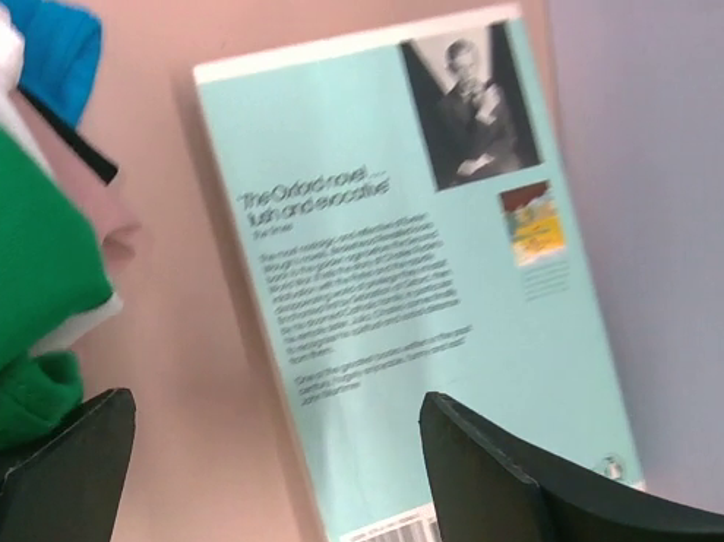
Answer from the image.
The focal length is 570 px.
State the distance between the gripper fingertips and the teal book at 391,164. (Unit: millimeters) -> approx. 108 millimetres
